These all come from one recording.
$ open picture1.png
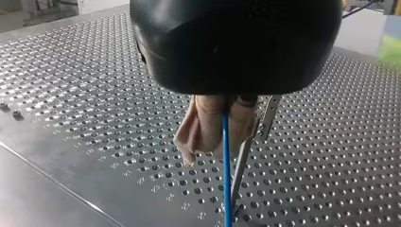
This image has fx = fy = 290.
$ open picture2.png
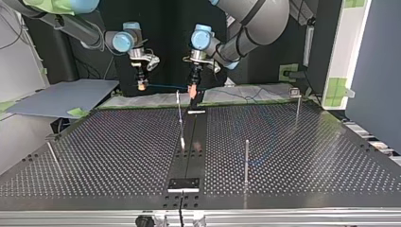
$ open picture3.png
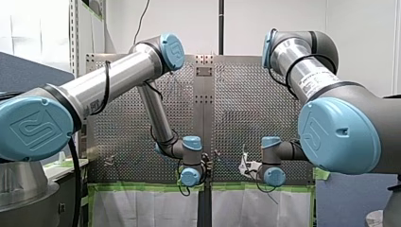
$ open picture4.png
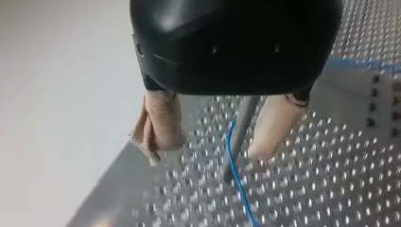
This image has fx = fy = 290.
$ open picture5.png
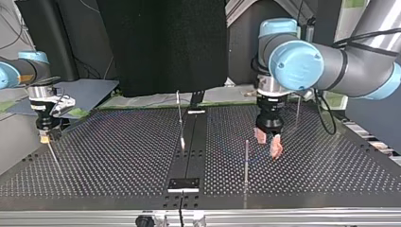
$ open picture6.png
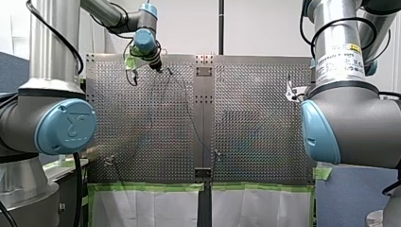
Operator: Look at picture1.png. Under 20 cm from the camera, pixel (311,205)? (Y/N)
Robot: N.
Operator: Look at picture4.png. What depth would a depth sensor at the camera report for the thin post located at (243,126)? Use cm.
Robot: 23.9 cm.
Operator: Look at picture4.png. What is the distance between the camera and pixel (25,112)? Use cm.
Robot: 33.1 cm.
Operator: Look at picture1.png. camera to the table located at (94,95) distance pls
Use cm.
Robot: 45.3 cm.
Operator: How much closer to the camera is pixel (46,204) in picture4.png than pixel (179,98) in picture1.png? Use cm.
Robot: 20.0 cm.
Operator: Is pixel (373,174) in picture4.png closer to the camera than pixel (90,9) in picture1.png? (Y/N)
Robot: Y.
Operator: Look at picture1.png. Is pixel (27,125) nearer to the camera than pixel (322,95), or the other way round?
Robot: Pixel (27,125).
